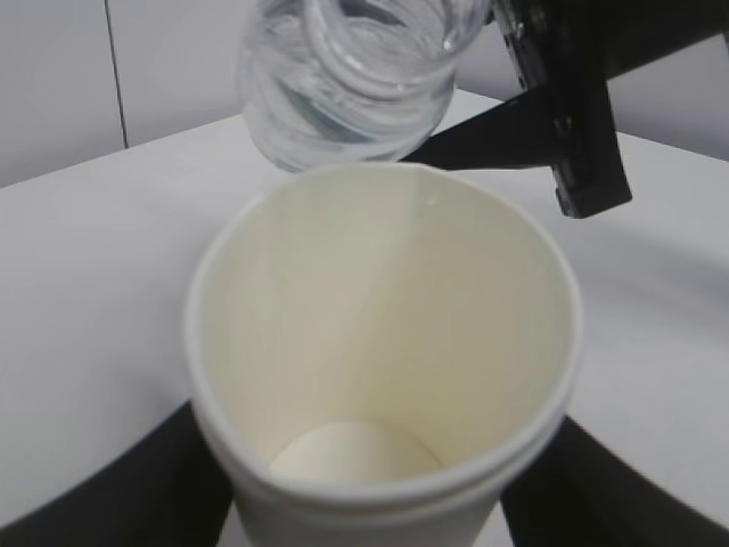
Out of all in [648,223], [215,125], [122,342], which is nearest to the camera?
[122,342]

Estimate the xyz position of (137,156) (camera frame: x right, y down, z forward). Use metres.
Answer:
(-0.172, -0.074, 0.426)

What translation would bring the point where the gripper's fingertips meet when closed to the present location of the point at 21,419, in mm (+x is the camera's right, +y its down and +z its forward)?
(-132, 31, 93)

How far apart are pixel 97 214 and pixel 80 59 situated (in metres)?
0.127

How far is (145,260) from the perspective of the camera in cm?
31.1

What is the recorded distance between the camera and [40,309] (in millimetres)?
269

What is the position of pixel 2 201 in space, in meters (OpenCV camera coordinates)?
(-0.224, -0.033, 0.350)

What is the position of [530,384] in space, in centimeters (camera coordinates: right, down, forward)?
(3.1, 2.4, 10.5)

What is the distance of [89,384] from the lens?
0.232 m

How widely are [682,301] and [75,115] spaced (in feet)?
1.390

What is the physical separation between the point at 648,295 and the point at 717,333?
40mm

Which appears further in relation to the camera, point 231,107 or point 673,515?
point 231,107

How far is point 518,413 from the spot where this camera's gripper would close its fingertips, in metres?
0.031

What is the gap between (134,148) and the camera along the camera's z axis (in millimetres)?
440

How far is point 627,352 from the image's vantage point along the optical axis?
28.5cm

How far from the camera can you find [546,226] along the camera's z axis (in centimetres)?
39.8

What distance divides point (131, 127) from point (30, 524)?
0.433m

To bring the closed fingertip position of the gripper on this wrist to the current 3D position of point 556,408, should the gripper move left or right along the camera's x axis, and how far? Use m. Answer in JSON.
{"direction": "right", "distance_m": 0.030}

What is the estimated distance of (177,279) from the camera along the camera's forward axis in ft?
0.979

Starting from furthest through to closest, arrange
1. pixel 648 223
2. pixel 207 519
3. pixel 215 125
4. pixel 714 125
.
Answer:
pixel 714 125, pixel 215 125, pixel 648 223, pixel 207 519

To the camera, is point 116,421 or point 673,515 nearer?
point 673,515

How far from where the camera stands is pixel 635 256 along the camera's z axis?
1.220 ft

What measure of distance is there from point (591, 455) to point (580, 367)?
19.7 cm

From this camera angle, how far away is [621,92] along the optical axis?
611 mm

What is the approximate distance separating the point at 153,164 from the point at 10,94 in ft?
0.316

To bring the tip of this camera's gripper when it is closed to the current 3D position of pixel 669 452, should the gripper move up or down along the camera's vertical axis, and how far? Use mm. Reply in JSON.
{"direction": "down", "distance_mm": 49}

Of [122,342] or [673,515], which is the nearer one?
[673,515]
